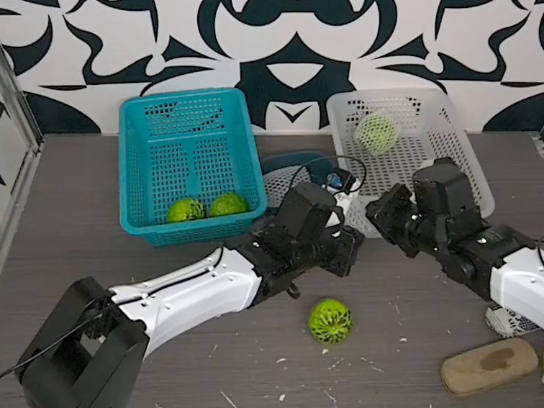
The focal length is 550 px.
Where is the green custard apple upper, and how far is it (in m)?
(329, 322), 0.880 m
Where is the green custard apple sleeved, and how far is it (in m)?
(376, 134), 1.131 m
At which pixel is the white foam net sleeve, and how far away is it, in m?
(376, 132), 1.128 m
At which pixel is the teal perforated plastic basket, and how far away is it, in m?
(175, 146), 1.201 m
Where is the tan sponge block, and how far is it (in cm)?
(464, 371), 86.1 cm
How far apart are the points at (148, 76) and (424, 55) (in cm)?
57.8
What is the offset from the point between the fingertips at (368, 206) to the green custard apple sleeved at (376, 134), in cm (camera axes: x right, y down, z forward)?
6.4, -14.1, 26.4
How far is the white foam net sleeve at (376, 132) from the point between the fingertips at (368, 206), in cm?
30.5
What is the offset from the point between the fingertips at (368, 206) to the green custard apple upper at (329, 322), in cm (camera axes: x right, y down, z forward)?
-6.0, 18.8, 1.3
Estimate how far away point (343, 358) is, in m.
0.909
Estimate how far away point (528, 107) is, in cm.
121.1
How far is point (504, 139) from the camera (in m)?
1.245
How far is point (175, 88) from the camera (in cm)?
115.2
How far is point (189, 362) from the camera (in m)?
0.911
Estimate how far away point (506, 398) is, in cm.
86.3
